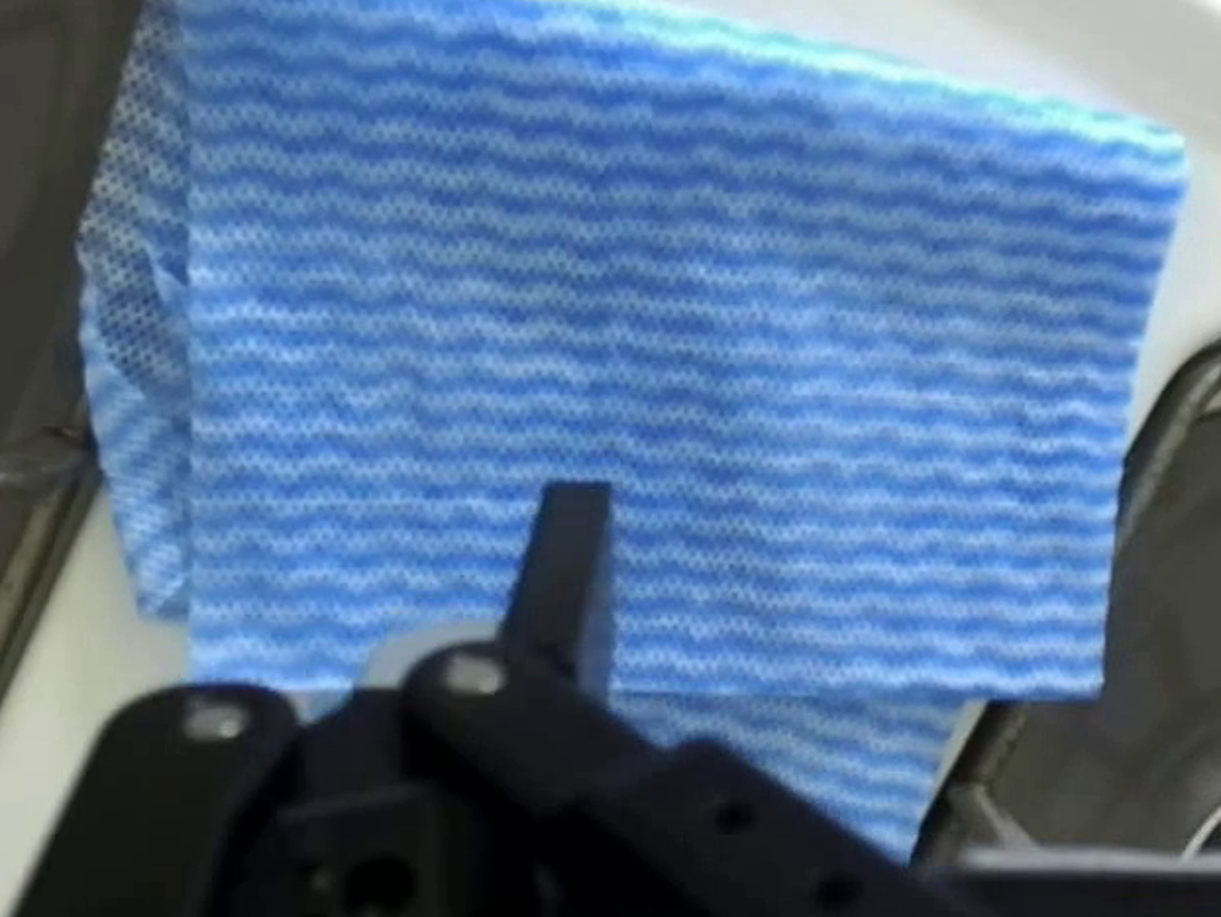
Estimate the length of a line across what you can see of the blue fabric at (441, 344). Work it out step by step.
True size ≈ 18.6 cm
Opposite edges: (80, 256), (1113, 510)
Size in pixels = sqrt((1113 - 80)^2 + (510 - 256)^2) = 1064 px
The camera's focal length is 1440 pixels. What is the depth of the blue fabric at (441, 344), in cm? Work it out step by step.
Depth = focal length * true size / size in pixels = 1440 * 18.6 / 1064 = 25.2 cm
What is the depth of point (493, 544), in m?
0.25
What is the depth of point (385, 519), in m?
0.25
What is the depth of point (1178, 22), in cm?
25.3
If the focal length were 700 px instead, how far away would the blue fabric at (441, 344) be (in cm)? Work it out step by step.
Depth = focal length * true size / size in pixels = 700 * 18.6 / 1064 = 12.2 cm
